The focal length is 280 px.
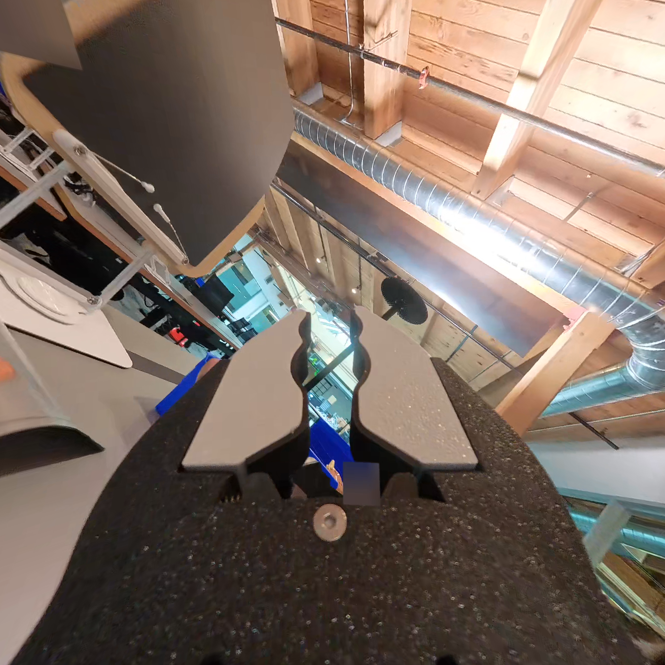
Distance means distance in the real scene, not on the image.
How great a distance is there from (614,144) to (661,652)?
99.37 inches

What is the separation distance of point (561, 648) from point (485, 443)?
0.113 feet

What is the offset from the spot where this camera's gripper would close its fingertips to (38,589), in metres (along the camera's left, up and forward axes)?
(0.156, -0.147, 0.005)

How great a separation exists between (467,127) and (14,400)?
3123mm

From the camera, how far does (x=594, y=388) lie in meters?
2.126

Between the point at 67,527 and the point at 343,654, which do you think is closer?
the point at 343,654

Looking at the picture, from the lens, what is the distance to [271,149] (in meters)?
0.564

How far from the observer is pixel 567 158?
1.993 meters

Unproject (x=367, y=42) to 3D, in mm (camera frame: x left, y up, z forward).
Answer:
(-264, 2200, 2116)

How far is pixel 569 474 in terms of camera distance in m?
3.198

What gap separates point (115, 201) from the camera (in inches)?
13.97

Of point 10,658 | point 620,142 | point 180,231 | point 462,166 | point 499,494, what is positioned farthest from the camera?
point 462,166

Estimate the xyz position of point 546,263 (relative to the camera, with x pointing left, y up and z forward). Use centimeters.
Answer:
(-135.6, 43.7, 177.2)

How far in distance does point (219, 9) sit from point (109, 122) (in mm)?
224

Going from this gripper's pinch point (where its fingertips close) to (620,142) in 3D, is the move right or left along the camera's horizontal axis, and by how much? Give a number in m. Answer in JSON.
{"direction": "right", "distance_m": 1.804}

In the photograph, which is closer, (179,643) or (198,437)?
(179,643)

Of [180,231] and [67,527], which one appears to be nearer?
[67,527]

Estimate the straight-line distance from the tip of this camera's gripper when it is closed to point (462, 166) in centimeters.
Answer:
317.6

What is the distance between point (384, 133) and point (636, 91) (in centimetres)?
180.9

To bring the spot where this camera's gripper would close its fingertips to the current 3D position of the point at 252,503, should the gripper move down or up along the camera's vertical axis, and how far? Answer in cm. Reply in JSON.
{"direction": "down", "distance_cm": 4.2}

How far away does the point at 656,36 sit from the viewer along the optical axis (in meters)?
1.398

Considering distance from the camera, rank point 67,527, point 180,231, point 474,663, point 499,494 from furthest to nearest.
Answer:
point 180,231 > point 67,527 > point 499,494 > point 474,663

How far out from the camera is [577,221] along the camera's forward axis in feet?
7.255

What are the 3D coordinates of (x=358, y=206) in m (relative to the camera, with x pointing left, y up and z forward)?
(-0.275, 1.322, 2.939)

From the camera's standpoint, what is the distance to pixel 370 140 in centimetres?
240.3

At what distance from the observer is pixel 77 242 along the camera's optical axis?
1.480 meters

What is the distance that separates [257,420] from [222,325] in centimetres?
343.6
